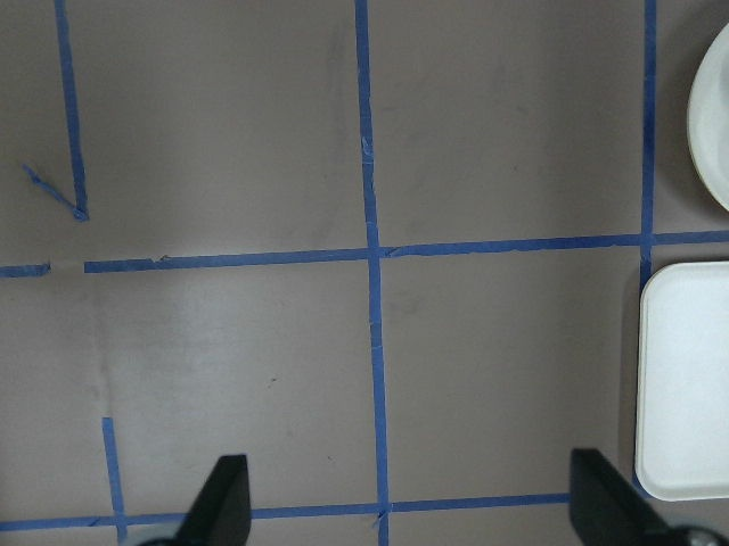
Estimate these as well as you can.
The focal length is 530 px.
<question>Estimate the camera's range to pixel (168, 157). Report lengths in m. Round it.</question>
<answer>I'd estimate 0.44 m.</answer>
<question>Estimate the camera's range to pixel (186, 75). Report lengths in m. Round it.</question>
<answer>I'd estimate 0.44 m.</answer>
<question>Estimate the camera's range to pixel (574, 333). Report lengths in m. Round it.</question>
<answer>I'd estimate 0.47 m.</answer>
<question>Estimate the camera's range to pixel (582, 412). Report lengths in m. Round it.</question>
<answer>I'd estimate 0.48 m.</answer>
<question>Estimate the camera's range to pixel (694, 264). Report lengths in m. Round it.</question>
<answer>I'd estimate 0.46 m.</answer>
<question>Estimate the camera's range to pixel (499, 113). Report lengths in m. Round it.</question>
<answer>I'd estimate 0.44 m.</answer>
